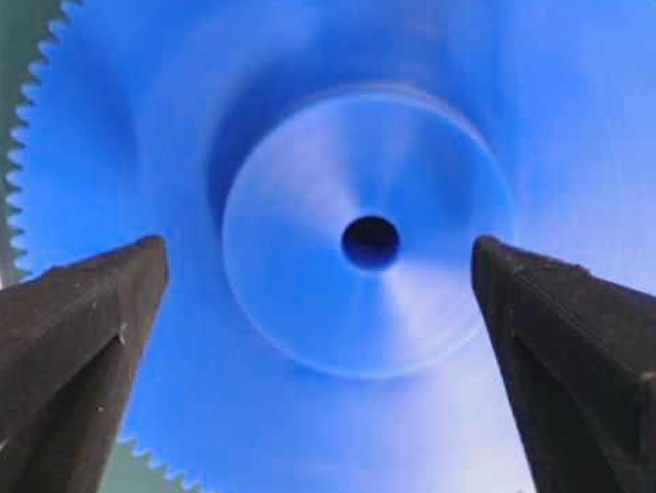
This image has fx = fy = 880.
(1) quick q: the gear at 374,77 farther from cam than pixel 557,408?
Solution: yes
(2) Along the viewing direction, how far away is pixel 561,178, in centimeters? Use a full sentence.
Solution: The camera sees pixel 561,178 at a depth of 18.8 cm.
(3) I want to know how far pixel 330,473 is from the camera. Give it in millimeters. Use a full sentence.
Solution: Pixel 330,473 appears at a camera distance of 213 mm.
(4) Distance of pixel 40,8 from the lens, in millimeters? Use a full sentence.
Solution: The estimated depth of pixel 40,8 from the camera is 186 mm.
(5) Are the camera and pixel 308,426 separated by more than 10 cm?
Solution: yes
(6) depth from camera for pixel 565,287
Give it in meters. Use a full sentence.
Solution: Along the camera's viewing axis, pixel 565,287 is 0.127 m out.
